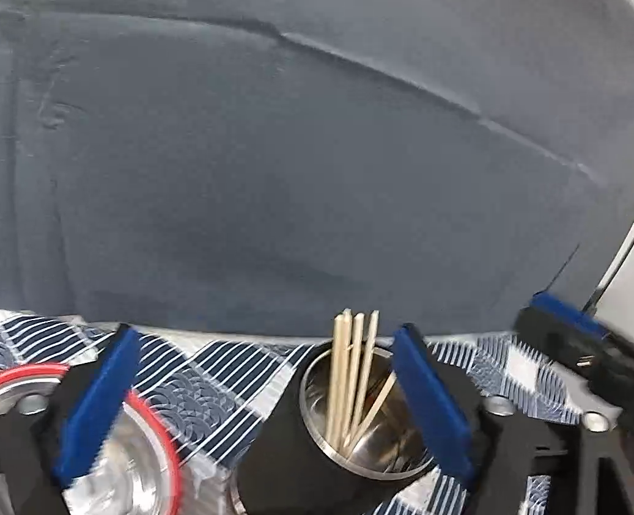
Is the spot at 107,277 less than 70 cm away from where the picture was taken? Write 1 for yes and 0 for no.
1
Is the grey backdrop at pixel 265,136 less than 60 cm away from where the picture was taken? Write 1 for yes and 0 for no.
1
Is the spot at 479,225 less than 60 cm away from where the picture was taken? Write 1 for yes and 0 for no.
1
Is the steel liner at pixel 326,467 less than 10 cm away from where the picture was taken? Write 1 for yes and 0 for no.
0
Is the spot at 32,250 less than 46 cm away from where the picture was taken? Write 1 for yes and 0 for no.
1
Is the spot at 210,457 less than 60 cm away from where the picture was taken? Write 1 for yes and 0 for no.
1
